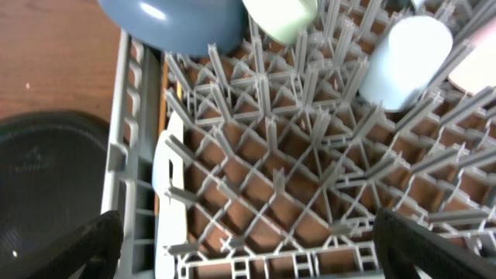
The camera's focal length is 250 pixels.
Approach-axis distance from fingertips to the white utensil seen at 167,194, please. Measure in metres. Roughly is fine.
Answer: About 0.13 metres
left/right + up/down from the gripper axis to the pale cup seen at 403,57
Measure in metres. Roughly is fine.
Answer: Right: 0.15 metres; up: 0.04 metres
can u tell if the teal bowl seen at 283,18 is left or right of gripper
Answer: Right
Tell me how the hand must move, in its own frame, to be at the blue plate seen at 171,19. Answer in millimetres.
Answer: Left: 82 millimetres; up: 76 millimetres; forward: 228 millimetres
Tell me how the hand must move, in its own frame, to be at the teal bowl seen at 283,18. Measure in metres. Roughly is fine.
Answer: Right: 0.04 metres; up: 0.08 metres; forward: 0.25 metres
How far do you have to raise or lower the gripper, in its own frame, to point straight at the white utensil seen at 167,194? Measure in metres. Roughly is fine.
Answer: Down: 0.08 metres
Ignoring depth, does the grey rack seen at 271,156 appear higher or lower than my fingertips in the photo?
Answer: Higher
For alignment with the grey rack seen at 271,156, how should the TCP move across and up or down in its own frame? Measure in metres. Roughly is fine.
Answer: Right: 0.03 metres; down: 0.08 metres
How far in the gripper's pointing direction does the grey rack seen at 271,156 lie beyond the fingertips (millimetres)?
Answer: About 209 millimetres
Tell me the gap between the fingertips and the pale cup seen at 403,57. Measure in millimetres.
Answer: About 239 millimetres
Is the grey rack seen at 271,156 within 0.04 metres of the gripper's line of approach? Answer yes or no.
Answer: No
